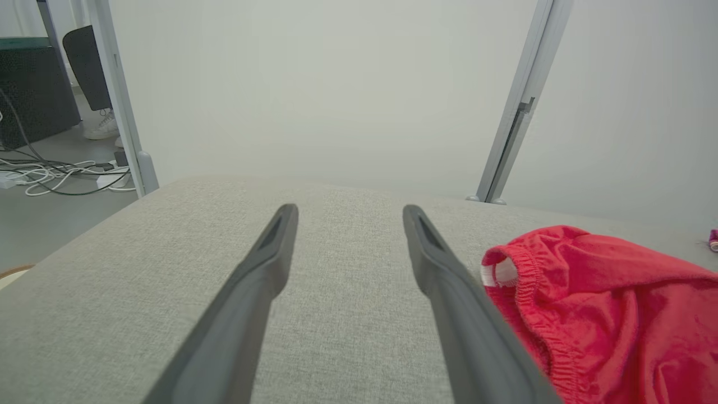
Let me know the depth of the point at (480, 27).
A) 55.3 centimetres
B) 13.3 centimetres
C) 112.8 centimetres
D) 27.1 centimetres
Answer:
A)
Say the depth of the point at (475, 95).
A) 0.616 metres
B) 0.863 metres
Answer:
A)
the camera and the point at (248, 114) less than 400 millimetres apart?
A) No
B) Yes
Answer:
A)
